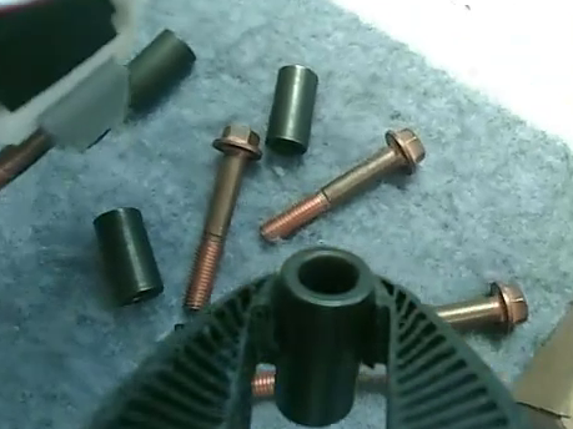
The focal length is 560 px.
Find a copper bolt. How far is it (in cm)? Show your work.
Position in the image: (403, 152)
Endpoints: (285, 237), (418, 138)
Apparent size = √((418 - 285)² + (237 - 138)²) = 166 px
Actual size ≈ 6.8 cm
Depth = focal length × actual size / apparent size = 560 × 6.8 / 166 = 22.9 cm
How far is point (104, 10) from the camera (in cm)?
12.1
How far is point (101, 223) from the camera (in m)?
0.215
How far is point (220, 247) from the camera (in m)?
0.222
